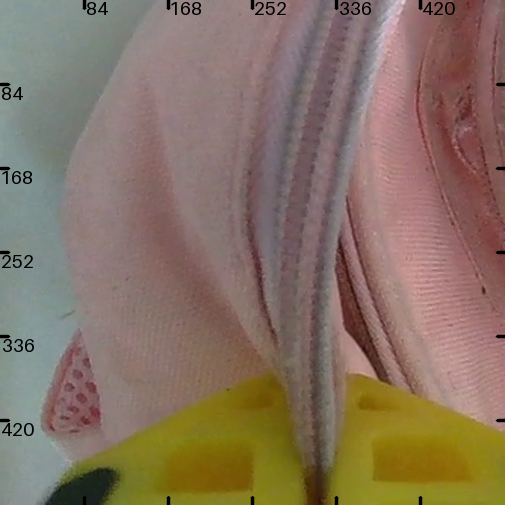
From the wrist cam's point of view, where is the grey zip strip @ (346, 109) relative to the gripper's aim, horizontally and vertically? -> Right 0.3 centimeters; up 4.9 centimeters
